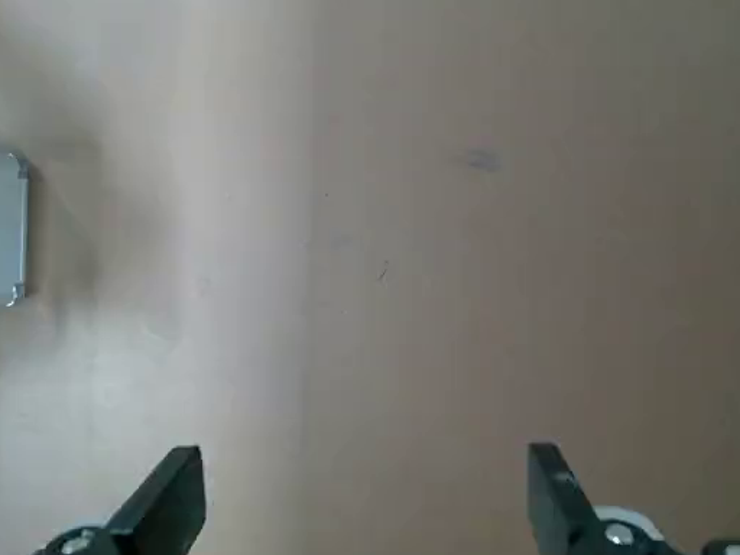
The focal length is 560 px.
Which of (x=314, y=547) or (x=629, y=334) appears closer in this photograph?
(x=629, y=334)

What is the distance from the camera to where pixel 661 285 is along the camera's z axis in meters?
0.547

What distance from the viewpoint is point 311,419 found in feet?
1.996

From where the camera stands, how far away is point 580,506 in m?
0.108

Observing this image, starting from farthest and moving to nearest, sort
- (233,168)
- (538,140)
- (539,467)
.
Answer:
(233,168), (538,140), (539,467)

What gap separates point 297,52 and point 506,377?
0.399 m

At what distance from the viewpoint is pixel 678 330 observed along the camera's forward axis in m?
0.550

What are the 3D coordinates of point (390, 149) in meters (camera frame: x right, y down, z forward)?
(0.022, -0.131, 0.567)

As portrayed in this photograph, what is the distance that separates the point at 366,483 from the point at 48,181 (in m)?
0.473

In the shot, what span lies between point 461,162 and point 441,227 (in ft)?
0.226

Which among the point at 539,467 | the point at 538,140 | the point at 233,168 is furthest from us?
the point at 233,168

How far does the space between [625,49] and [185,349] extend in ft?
1.800

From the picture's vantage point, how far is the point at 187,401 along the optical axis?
624 millimetres

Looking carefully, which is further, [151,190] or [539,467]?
[151,190]

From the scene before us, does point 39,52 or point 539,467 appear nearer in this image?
point 539,467

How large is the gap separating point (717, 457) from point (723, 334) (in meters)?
0.128

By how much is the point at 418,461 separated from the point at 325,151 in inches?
13.40

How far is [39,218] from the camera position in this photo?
62.3 cm

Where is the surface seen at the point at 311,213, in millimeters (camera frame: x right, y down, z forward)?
(-60, -67, 584)

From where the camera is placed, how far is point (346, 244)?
58.3cm

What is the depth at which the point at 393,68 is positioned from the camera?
558 mm

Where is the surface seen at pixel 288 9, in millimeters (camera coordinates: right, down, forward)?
(-83, -275, 565)

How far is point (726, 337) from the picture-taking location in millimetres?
544
